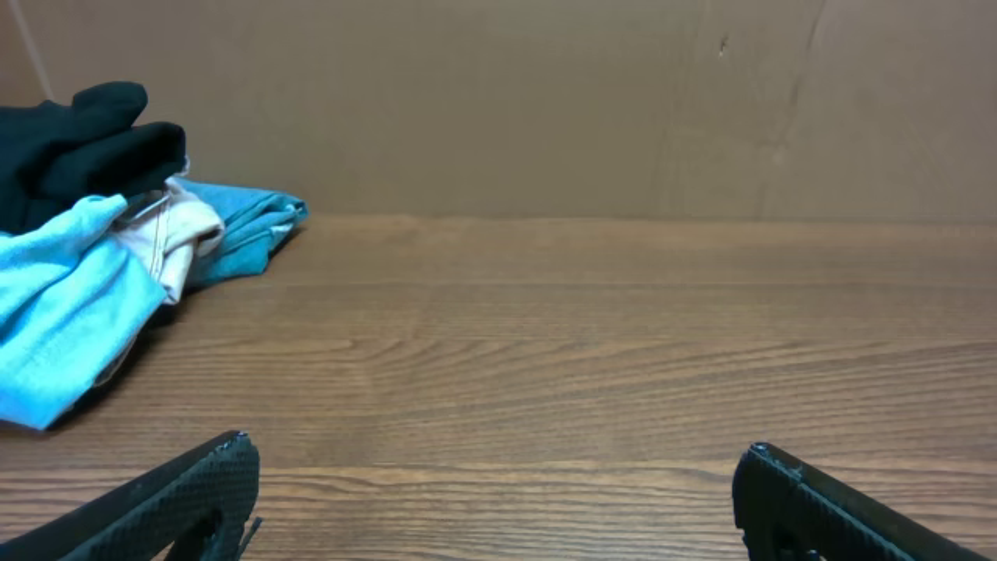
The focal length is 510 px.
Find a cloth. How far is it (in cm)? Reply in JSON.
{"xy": [81, 295], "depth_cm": 32.9}
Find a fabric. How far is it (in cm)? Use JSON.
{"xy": [260, 212], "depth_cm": 51.1}
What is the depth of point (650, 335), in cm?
41.8
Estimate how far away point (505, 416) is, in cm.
33.3
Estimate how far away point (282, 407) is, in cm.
33.3
